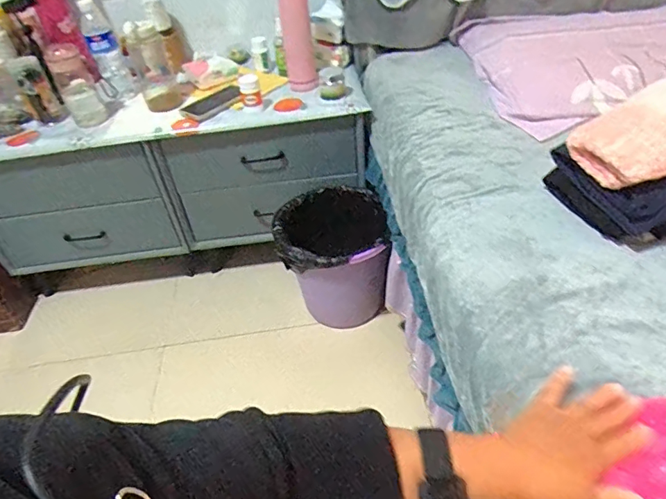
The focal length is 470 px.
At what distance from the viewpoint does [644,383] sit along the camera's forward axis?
1.530 feet

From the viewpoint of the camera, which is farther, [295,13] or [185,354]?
[185,354]

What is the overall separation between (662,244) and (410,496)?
0.500m

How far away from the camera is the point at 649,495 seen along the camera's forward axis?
0.389m

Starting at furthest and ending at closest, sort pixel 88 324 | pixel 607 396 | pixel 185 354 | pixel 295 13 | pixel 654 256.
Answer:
pixel 88 324
pixel 185 354
pixel 295 13
pixel 654 256
pixel 607 396

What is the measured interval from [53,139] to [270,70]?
21.45 inches

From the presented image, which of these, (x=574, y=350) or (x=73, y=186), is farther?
(x=73, y=186)

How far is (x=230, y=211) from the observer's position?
4.049 feet

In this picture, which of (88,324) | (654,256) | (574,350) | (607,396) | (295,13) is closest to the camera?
(607,396)

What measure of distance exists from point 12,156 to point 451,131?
97.5cm

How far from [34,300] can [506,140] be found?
1310mm

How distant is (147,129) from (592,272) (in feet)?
3.323

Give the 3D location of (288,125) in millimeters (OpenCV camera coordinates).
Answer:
(-103, -286, 1083)

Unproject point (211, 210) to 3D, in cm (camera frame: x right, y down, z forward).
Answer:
(-31.8, -10.3, 123.6)

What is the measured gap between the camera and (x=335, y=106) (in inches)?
42.74

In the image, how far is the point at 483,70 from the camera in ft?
3.248

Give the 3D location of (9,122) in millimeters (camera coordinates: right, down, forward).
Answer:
(-806, -317, 1172)

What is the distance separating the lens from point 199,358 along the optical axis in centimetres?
118.8

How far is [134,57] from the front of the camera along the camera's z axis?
116.5cm

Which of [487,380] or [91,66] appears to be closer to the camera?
[487,380]

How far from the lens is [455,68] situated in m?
1.032

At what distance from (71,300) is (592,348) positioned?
1.373 m

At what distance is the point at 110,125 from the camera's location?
1138 millimetres
